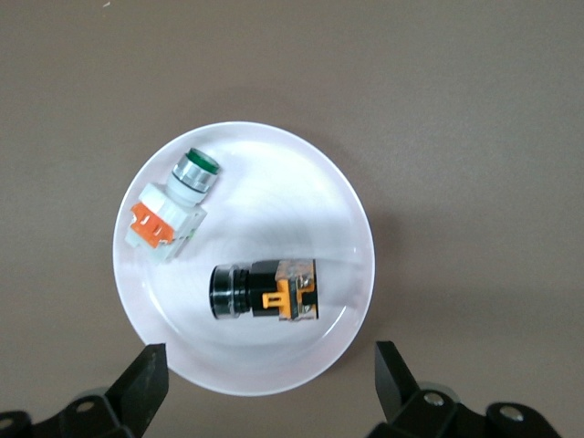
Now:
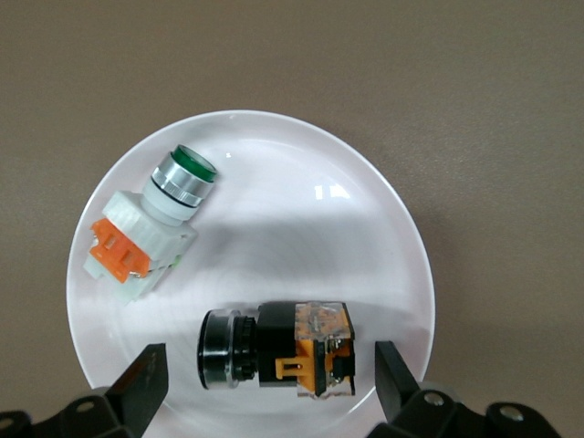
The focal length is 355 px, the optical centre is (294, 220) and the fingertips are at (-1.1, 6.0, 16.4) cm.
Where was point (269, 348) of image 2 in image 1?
[258, 286]
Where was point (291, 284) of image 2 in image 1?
[276, 248]
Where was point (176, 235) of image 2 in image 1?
[191, 213]
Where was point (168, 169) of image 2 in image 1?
[184, 165]
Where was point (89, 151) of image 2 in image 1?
[124, 154]
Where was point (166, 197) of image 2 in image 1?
[183, 186]
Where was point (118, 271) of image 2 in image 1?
[151, 240]
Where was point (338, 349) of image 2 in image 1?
[305, 286]
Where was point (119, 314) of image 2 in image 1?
[151, 274]
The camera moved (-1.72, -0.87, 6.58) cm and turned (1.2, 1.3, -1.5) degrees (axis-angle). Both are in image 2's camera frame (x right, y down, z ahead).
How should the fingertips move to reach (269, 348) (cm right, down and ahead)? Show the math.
Same point in image 1: (258, 286)
Lens distortion: small
With the camera's turn undone = (258, 286) rotated by (-1.2, -1.3, 1.5) degrees = (248, 293)
Parallax in y = 293 - 348 = -55 px
Pixels from centre = 293 - 220 = 73 px
Depth = (focal length * move down - pixels from centre * move ahead) / parallax = (355 * (-0.87) - 73 * 6.58) / (-55) = (-308.85 - 480.34) / (-55) = -789.19 / (-55) = 14.3 cm
Right of the camera = (x - centre x) * depth / focal length = (269 - 294) * 14.3 / 355 = -1.0 cm
Down from the camera = (y - centre y) * depth / focal length = (348 - 220) * 14.3 / 355 = 5.2 cm
From the fingertips = (right, down, depth) - fingertips = (-1.0, 5.2, 14.3) - (-1.1, 6.0, 16.4) = (0.1, -0.8, -2.1) cm
Between the fingers? yes
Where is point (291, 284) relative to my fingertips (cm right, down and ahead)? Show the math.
Same point in image 1: (276, 248)
Lens distortion: small
With the camera's turn undone = (276, 248) rotated by (-1.2, -1.3, 1.5) degrees = (267, 255)
Parallax in y = 255 - 284 = -29 px
Pixels from centre = 255 - 220 = 35 px
Depth = (focal length * move down - pixels from centre * move ahead) / parallax = (355 * (-0.87) - 35 * 6.58) / (-29) = (-308.85 - 230.3) / (-29) = -539.15 / (-29) = 18.6 cm
Right of the camera = (x - centre x) * depth / focal length = (291 - 294) * 18.6 / 355 = -0.2 cm
Down from the camera = (y - centre y) * depth / focal length = (284 - 220) * 18.6 / 355 = 3.4 cm
From the fingertips = (right, down, depth) - fingertips = (-0.2, 3.4, 18.6) - (-1.1, 6.0, 16.4) = (0.9, -2.6, 2.2) cm
Between the fingers? no
